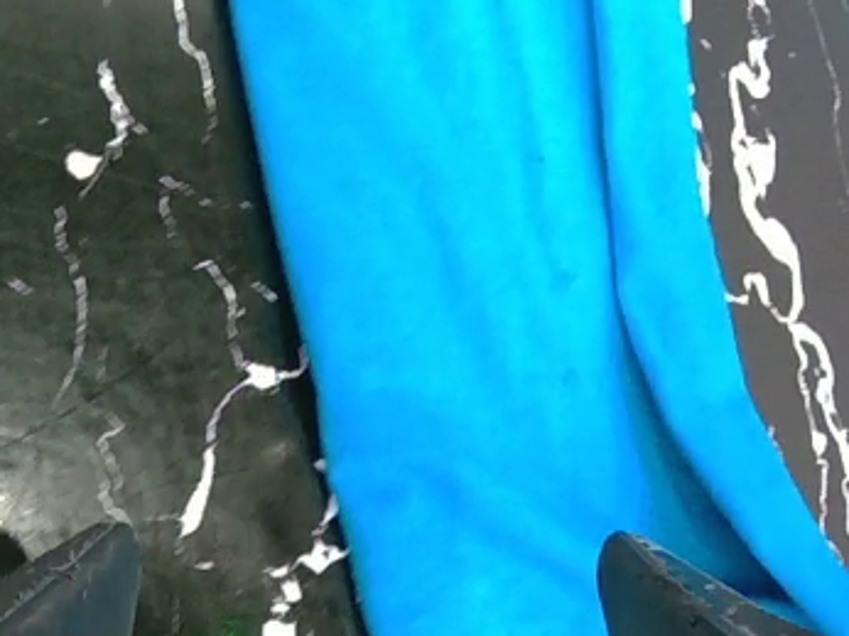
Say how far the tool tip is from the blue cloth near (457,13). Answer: 16.1 cm
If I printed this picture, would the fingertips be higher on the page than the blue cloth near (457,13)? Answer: no
